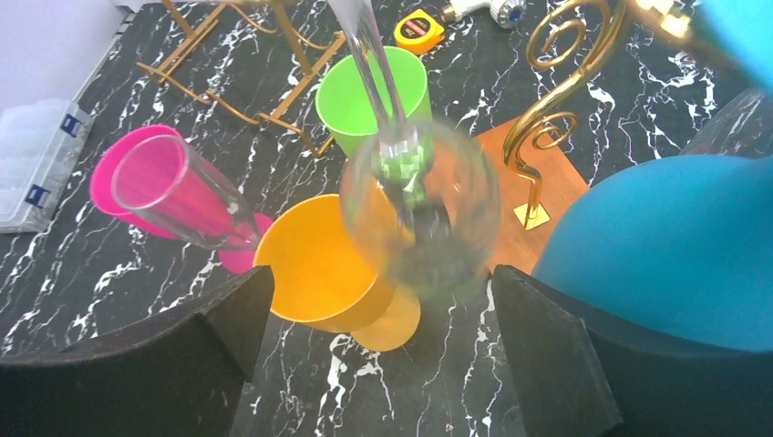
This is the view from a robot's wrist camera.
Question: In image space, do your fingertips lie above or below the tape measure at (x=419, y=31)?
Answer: below

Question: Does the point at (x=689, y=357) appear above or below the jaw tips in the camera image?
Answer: below

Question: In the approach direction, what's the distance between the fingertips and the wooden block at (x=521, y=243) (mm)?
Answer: 135 millimeters

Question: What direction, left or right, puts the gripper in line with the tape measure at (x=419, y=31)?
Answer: right

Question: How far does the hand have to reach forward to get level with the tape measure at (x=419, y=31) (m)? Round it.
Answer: 0.43 meters

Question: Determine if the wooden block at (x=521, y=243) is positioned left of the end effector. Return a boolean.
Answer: false

